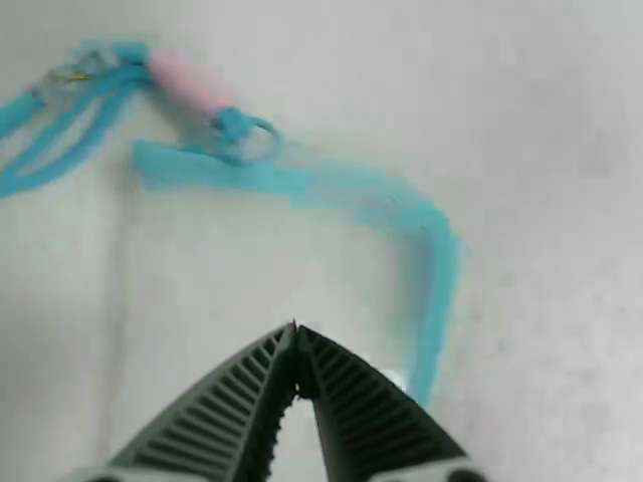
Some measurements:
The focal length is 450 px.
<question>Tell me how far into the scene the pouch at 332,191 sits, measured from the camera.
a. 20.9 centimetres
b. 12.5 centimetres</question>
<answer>a.</answer>
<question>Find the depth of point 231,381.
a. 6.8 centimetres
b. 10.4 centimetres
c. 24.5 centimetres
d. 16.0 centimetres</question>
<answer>b.</answer>
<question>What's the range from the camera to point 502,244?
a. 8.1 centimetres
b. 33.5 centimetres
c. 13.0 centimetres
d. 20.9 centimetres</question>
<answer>d.</answer>
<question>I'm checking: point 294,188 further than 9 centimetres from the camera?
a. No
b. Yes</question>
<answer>b.</answer>
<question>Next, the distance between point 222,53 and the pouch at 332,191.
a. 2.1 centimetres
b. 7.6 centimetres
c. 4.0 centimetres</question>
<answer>b.</answer>
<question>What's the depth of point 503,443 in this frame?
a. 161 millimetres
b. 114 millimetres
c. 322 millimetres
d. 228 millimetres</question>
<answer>d.</answer>
